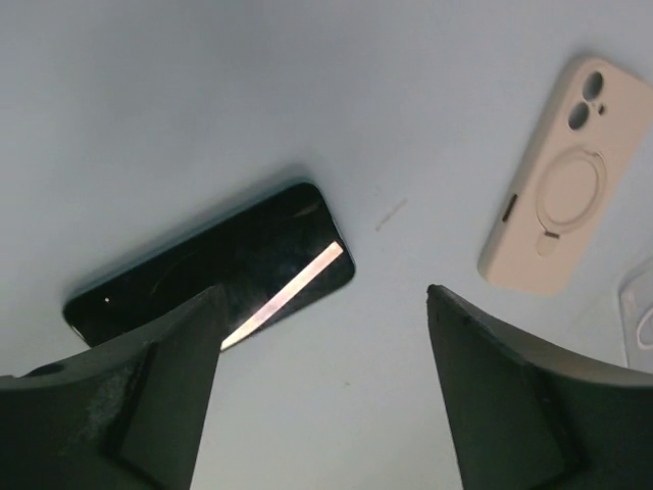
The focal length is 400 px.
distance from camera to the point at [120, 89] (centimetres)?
17.2 centimetres
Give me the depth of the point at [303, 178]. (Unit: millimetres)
212 millimetres
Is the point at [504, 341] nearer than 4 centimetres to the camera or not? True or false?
false
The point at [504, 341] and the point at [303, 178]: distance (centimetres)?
14.4 centimetres
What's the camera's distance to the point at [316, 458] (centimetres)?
29.6 centimetres
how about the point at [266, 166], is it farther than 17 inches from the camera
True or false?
false
